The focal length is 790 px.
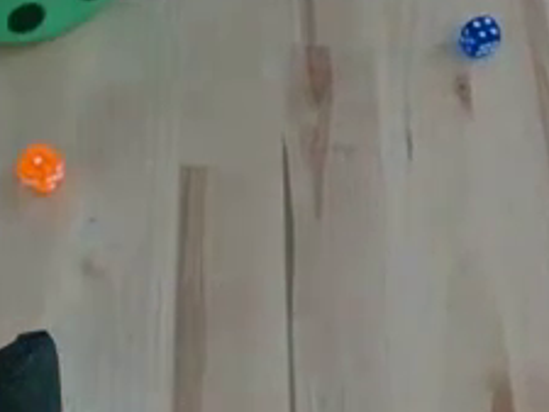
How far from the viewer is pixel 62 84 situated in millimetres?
349

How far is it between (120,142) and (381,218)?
11.4cm

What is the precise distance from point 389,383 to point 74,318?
123mm

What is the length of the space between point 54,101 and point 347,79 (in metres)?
0.129

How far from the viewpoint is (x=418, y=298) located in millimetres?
318

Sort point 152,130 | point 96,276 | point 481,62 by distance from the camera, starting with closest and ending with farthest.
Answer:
point 96,276
point 152,130
point 481,62

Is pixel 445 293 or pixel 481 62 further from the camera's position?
pixel 481 62

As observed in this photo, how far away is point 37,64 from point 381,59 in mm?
153

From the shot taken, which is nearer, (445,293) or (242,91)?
(445,293)

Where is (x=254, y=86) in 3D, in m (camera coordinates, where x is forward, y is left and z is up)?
(0.357, 0.008, 0.053)

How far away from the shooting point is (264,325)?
0.308 metres

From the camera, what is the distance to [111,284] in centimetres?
31.1

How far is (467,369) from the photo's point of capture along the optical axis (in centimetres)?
30.6

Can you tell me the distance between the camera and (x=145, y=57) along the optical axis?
1.179 ft

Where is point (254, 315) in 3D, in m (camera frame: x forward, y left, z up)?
(0.310, 0.007, -0.043)

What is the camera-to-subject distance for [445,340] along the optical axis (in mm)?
311

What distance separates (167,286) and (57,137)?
81 millimetres

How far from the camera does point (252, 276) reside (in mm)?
317

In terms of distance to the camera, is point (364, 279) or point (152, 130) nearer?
point (364, 279)

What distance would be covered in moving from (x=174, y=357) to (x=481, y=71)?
19.3cm

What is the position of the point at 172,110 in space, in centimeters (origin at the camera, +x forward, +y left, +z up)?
(34.8, 4.4, 4.1)

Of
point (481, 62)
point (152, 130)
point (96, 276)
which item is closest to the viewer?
point (96, 276)

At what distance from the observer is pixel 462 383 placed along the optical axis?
0.303 metres
